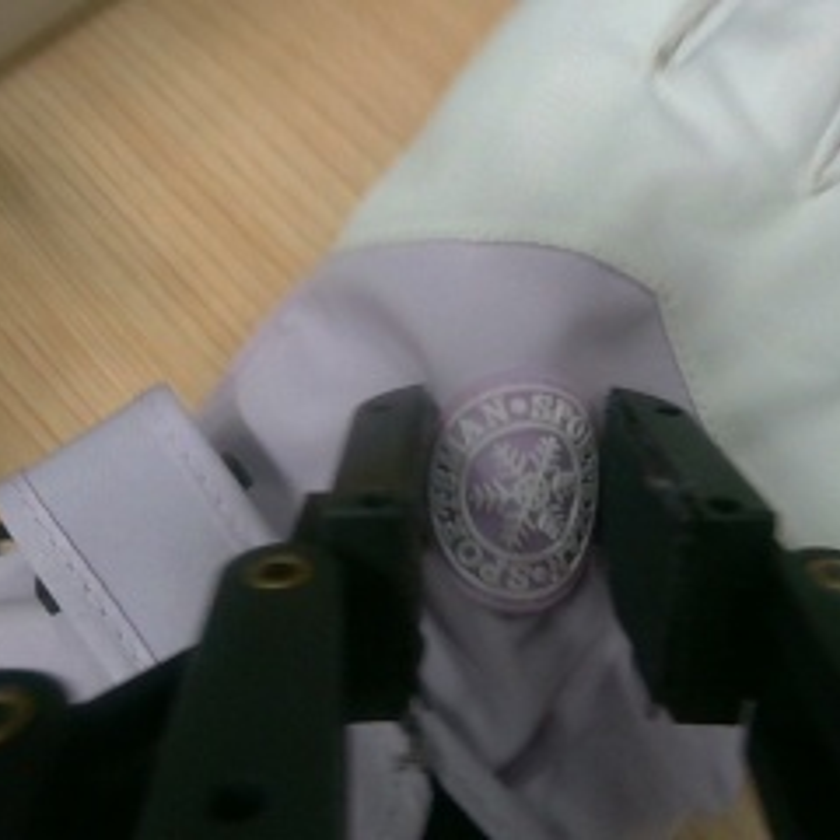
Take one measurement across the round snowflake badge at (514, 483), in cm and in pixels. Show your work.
True size ≈ 2.8 cm
Endpoints: (514, 386), (514, 607)
Size in pixels = 607 - 386 = 221 px
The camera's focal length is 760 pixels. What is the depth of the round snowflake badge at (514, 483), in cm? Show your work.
Depth = focal length · true size / size in pixels = 760 · 2.8 / 221 = 9.6 cm
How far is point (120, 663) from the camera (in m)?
0.082
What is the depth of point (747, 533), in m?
0.072
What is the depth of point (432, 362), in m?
0.101
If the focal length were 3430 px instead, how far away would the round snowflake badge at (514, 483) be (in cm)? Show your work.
Depth = focal length · true size / size in pixels = 3430 · 2.8 / 221 = 43.5 cm
